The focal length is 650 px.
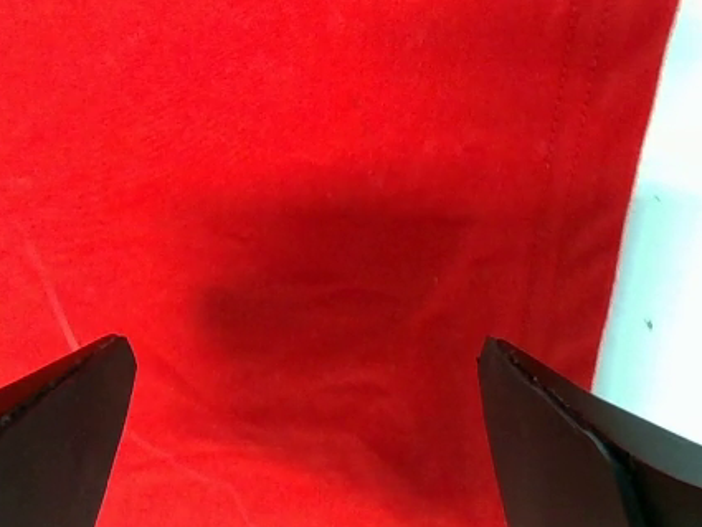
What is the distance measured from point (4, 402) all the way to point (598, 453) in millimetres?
87

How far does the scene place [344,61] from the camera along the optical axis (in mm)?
149

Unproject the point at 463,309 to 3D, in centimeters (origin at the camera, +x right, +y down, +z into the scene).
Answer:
(2.9, 1.2, 16.9)

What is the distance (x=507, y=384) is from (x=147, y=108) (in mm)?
107

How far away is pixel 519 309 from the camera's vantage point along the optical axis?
0.166 meters

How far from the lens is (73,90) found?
0.161 meters

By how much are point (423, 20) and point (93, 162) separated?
9.1 centimetres

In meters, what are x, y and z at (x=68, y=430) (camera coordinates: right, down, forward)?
(-0.050, 0.029, 0.111)

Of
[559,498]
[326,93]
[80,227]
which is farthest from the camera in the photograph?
[80,227]

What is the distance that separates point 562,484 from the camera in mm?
98

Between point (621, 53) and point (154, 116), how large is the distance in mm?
109

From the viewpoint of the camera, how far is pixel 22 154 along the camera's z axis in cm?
17.0

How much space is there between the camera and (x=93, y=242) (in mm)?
177

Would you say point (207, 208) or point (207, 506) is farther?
point (207, 506)

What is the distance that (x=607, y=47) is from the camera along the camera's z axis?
0.140 metres

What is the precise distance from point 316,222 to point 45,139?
7.5 centimetres

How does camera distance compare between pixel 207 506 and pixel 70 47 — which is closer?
pixel 70 47

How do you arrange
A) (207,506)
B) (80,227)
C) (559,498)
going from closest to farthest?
(559,498) → (80,227) → (207,506)

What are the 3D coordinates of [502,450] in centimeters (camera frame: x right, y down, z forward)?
(3.1, 3.8, 13.1)

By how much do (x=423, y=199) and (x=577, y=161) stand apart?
3.6cm

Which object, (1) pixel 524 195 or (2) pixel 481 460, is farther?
(2) pixel 481 460

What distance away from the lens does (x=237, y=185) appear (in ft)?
0.539

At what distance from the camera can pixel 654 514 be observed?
0.232ft
